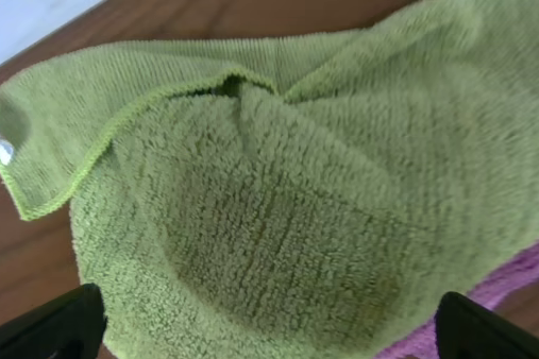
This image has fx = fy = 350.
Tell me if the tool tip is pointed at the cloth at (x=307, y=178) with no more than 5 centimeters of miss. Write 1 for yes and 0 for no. 1
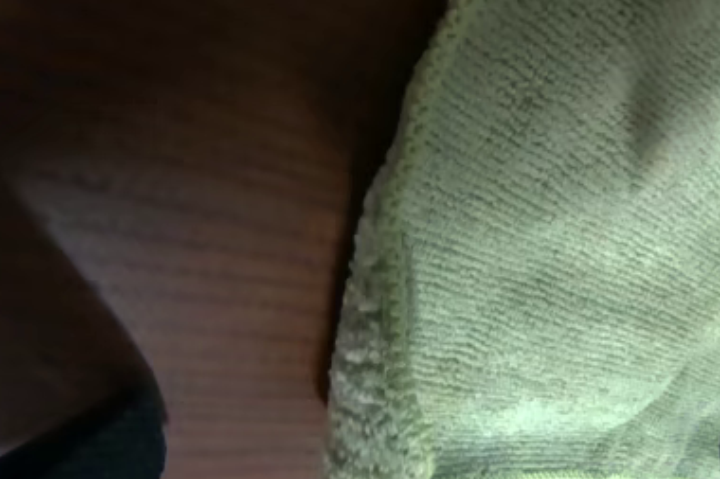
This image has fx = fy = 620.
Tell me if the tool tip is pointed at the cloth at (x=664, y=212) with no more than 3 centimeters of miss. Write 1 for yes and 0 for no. 0
